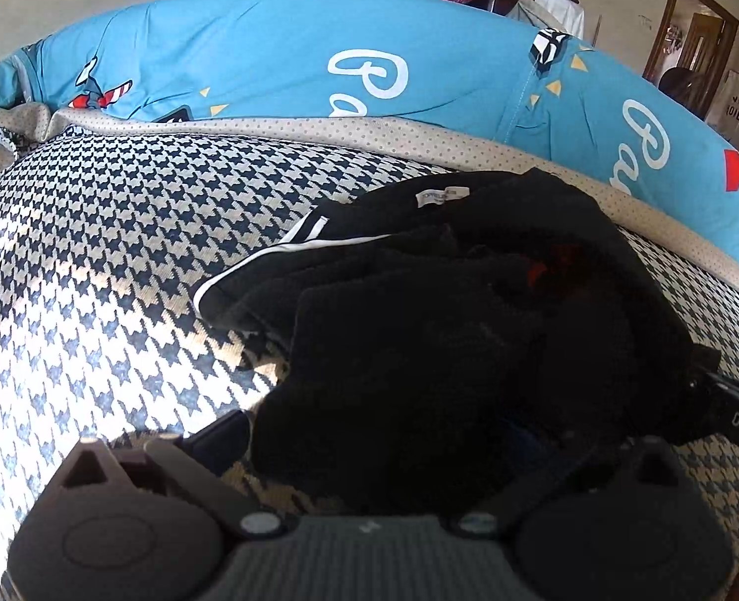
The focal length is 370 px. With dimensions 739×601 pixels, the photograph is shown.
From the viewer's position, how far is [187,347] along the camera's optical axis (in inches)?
7.66

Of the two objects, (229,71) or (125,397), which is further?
(229,71)

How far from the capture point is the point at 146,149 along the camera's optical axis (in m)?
0.326

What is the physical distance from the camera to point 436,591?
0.131ft

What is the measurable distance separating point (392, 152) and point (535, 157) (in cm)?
14.7

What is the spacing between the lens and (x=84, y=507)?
47 mm

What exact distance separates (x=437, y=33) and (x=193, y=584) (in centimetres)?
41.9

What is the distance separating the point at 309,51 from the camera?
0.317 m

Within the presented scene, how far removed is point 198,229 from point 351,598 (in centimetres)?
26.8

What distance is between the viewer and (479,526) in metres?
0.056

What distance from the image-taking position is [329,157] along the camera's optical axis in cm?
33.4

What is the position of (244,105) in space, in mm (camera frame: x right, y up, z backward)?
(-132, 210, -338)

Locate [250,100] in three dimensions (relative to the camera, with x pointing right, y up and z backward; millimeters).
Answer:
(-125, 214, -337)

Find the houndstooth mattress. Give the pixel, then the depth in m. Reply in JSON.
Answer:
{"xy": [112, 262], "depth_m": 0.225}

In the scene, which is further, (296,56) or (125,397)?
(296,56)

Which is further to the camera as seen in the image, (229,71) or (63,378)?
(229,71)

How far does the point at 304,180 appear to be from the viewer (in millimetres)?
303

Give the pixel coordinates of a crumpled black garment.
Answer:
[460,308]

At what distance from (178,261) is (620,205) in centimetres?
43.0
